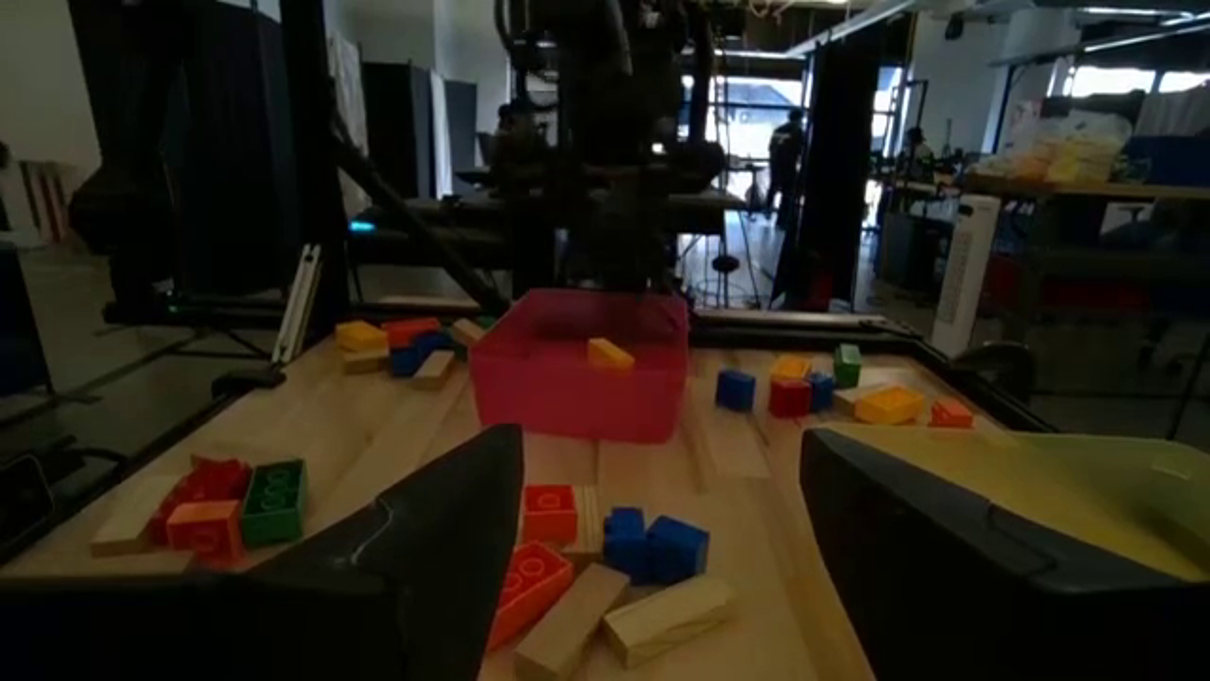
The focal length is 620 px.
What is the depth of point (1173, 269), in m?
2.809
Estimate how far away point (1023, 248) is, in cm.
289.3
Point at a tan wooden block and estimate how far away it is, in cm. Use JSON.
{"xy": [553, 646], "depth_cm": 29.2}
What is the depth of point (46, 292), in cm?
360.8
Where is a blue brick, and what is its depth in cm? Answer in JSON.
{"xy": [677, 541], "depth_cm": 34.4}
